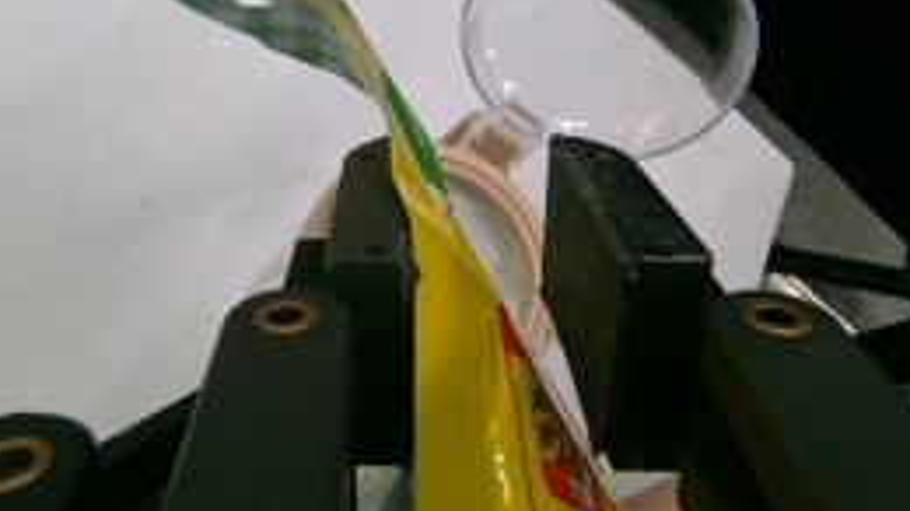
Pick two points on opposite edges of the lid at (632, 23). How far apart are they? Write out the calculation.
Actual size ≈ 7.6 cm
Opposite edges: (468, 2), (756, 40)
Size in pixels = √((756 − 468)² + (40 − 2)²) = 290 px
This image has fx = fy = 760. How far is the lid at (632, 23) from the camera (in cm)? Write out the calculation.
Distance = focal length × actual size ÷ size in pixels = 760 × 7.6 ÷ 290 = 19.9 cm
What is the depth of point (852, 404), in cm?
6.2
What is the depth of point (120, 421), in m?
0.25
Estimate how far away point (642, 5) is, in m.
0.21
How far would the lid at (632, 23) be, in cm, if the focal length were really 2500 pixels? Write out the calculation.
Distance = focal length × actual size ÷ size in pixels = 2500 × 7.6 ÷ 290 = 65.5 cm
